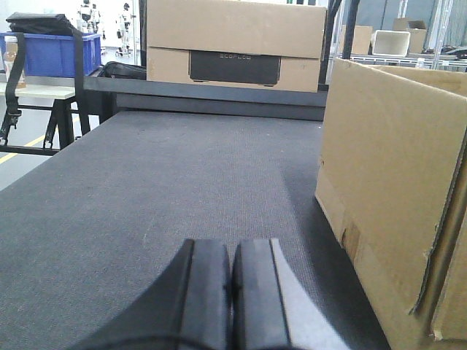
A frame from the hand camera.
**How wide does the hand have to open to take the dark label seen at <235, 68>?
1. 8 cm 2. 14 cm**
1. 8 cm

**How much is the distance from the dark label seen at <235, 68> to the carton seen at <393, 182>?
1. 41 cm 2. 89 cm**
2. 89 cm

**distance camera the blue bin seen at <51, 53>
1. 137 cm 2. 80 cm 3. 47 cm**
1. 137 cm

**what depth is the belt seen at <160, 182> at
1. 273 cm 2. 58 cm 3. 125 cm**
2. 58 cm

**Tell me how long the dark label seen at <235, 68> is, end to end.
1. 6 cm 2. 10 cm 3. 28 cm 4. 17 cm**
3. 28 cm

